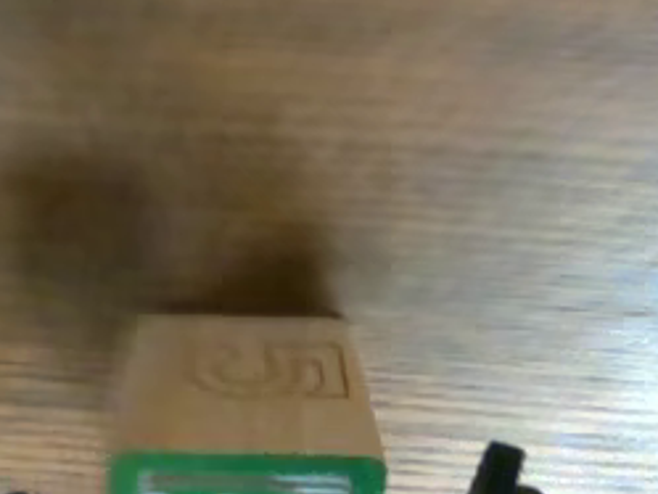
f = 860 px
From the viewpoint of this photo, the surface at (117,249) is 11.5 centimetres away.
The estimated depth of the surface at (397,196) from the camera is 11.6 centimetres.
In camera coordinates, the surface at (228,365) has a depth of 10.7 centimetres.
